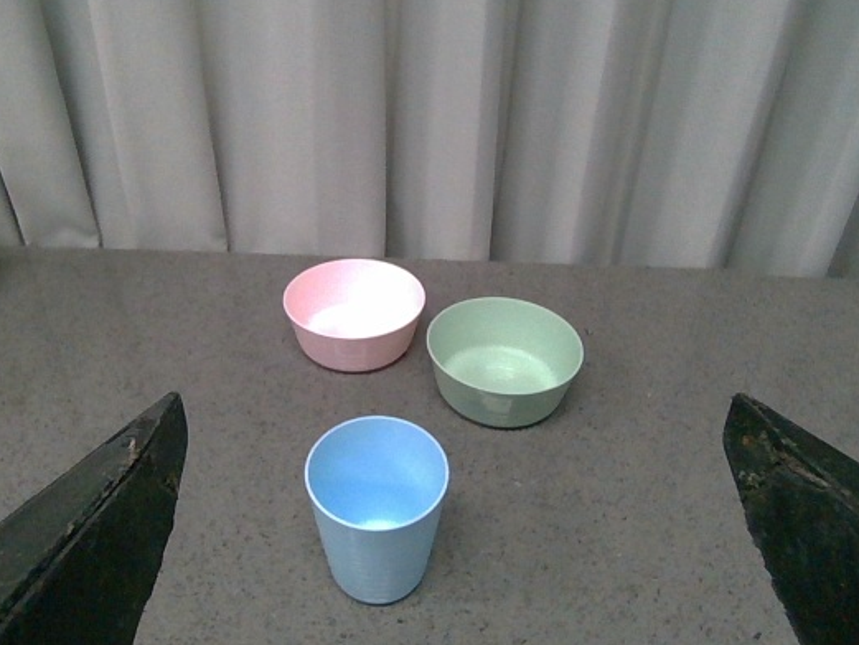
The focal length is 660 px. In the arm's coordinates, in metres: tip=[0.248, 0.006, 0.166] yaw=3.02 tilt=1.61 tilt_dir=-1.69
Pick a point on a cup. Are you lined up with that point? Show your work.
Cup: at (378, 470)
Spot straight below the gripper: below the image
Offset right in the image ≈ -0.019 m
Offset up in the image ≈ 0.213 m
Image right, in the arm's axes = (cos(yaw), sin(yaw)) = (cos(3.02), sin(3.02)) = (-0.993, 0.121)
Image up, in the arm's axes = (-sin(yaw), cos(yaw)) = (-0.121, -0.993)
Move = offset right × image right + offset up × image up = -0.019 × (-0.993, 0.121) + 0.213 × (-0.121, -0.993) = (-0.007, -0.214) m
Target = tip + move = (0.248, 0.006) + (-0.007, -0.214) = (0.241, -0.208) m
Distance to move = √((-0.007)² + (-0.214)²) = 0.214 m
Lined up (within 0.02 m)? 0.214 ≥ 0.02, so no
